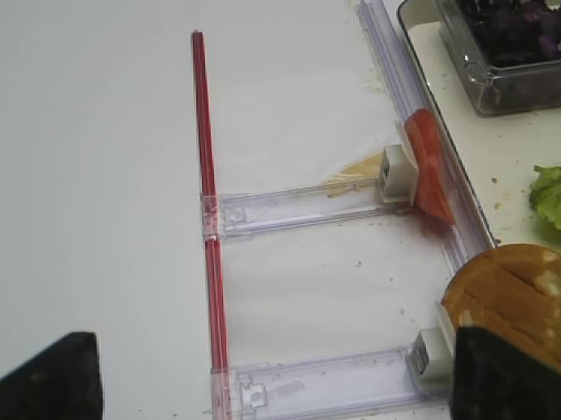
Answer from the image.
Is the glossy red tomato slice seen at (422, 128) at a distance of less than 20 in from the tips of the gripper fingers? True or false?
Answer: True
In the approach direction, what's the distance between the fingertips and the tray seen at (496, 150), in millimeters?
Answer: It's 267 mm.
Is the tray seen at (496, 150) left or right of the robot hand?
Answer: My answer: right.
